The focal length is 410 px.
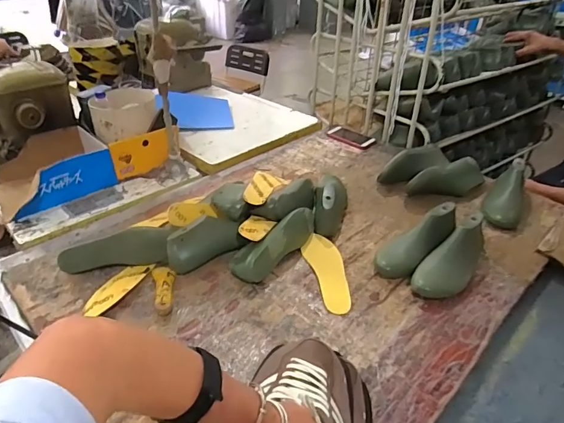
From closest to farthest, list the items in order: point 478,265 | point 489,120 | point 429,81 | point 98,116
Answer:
point 478,265 → point 98,116 → point 429,81 → point 489,120

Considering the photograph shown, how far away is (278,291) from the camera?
847 mm

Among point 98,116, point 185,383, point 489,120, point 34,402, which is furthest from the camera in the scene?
point 489,120

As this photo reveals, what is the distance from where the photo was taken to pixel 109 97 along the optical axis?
1.176 metres

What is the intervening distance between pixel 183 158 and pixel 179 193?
0.168 m

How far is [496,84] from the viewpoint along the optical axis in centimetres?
160.6

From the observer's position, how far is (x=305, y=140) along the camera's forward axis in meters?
1.433

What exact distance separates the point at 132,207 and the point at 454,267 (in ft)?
2.585

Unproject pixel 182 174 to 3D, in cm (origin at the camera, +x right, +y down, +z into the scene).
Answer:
(-29.8, -11.1, 122.2)

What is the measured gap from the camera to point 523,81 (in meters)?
1.691

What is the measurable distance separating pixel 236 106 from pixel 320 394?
132.4 cm

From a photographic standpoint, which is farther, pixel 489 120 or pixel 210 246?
pixel 489 120

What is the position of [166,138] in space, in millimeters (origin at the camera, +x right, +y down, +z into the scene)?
(-340, -215, 1195)

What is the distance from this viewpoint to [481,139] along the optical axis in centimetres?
185.7

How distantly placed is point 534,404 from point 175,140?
1019 mm

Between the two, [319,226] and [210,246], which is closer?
[210,246]

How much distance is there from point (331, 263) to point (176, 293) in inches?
13.35

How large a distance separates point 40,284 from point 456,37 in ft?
6.237

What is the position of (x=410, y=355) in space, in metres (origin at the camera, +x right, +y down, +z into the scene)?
(0.220, 0.249, 0.738)

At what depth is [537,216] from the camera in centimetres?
112.1

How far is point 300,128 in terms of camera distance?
4.902ft

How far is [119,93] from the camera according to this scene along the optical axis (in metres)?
1.193

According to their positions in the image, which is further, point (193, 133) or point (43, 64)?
point (193, 133)
